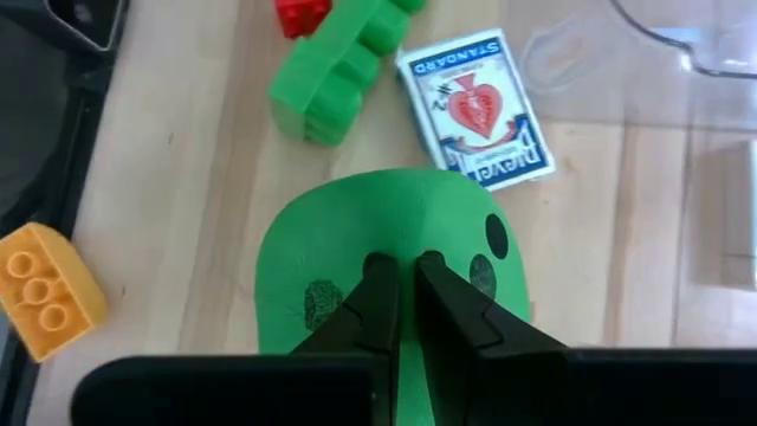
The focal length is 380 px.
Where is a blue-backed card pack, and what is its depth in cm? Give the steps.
Pixel: (481, 136)
Edge pixels: (451, 40), (500, 187)
Size in pixels = sqrt((500 - 451)**2 + (187 - 40)**2) = 155 px
Actual size ~ 9.1 cm
Depth = focal length * actual size / size in pixels = 380 * 9.1 / 155 = 22.3 cm
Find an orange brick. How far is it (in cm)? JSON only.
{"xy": [51, 294], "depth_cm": 19.8}
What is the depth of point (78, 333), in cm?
20.0
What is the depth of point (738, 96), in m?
0.253
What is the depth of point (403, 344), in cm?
9.3
